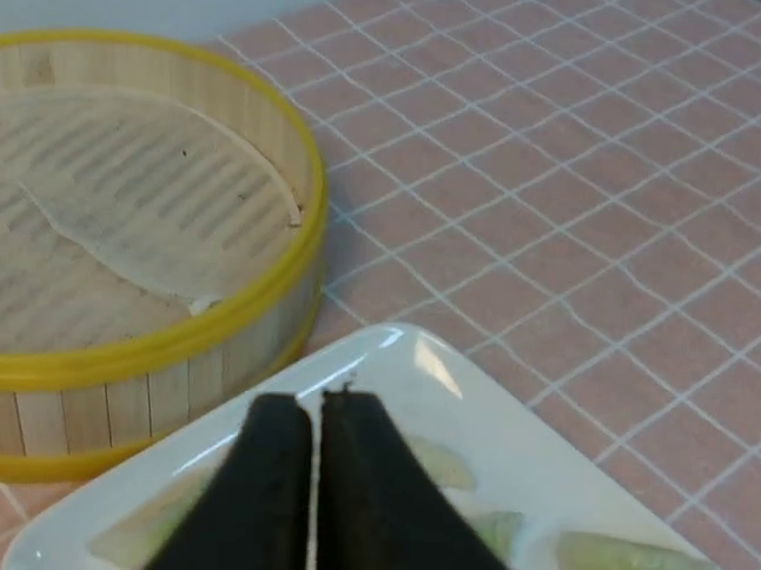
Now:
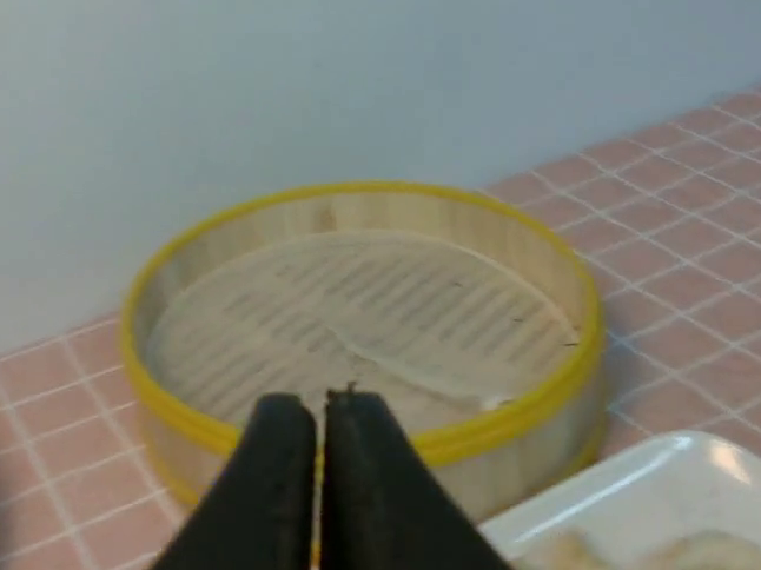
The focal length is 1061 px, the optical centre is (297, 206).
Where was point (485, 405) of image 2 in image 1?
[196, 305]
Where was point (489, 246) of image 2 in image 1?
[215, 114]
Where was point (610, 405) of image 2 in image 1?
[325, 287]
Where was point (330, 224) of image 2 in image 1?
[47, 76]
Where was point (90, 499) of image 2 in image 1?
out of view
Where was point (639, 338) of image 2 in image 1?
[362, 213]
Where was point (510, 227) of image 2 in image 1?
[237, 96]
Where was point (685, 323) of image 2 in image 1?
[408, 198]
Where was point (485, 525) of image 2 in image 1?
[180, 430]
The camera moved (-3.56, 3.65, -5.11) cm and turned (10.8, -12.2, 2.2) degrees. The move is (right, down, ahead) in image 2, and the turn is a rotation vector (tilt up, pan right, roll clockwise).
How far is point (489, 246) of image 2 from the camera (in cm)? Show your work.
In image 1: (215, 114)
Lens distortion: small
With the camera's turn undone = (215, 114) rotated by (-10.8, 12.2, -2.2) degrees = (443, 314)
Disparity in y = 314 − 246 = 68 px
Pixels from centre = 314 − 206 = 108 px
Depth = (focal length × move down − pixels from centre × move ahead) / disparity = (1061 × 3.65 − 108 × (-5.11)) / 68 = (3872.65 − (-551.88)) / 68 = 4424.53 / 68 = 65.1 cm
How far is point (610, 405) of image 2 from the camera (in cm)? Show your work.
In image 1: (325, 287)
Lens distortion: small
With the camera's turn undone = (325, 287) rotated by (-10.8, 12.2, -2.2) degrees = (569, 494)
Disparity in y = 494 − 405 = 89 px
Pixels from centre = 494 − 206 = 288 px
Depth = (focal length × move down − pixels from centre × move ahead) / disparity = (1061 × 3.65 − 288 × (-5.11)) / 89 = (3872.65 − (-1471.68)) / 89 = 5344.33 / 89 = 60.0 cm
